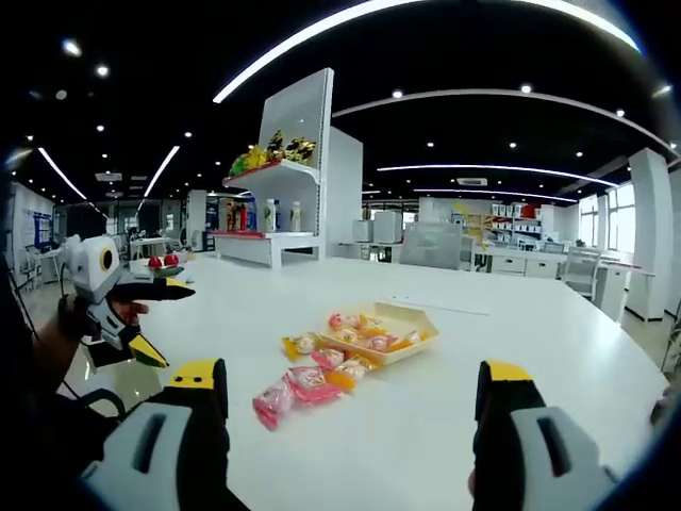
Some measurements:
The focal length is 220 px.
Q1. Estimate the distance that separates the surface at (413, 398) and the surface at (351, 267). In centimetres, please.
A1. Approximately 90.7 centimetres.

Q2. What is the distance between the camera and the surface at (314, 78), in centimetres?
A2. It's roughly 120.0 centimetres from the lens.

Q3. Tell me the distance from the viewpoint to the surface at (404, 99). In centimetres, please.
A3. Roughly 235.6 centimetres.

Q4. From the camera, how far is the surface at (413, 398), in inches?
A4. It's roughly 9.0 inches from the lens.

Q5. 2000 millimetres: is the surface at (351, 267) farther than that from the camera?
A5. No.

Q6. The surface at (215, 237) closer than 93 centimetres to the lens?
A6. No.

